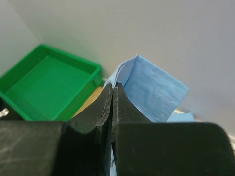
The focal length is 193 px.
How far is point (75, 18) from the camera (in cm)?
46.2
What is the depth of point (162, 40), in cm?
32.7
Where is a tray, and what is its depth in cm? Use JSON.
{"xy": [14, 88], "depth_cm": 70.7}
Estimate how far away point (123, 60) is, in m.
0.465
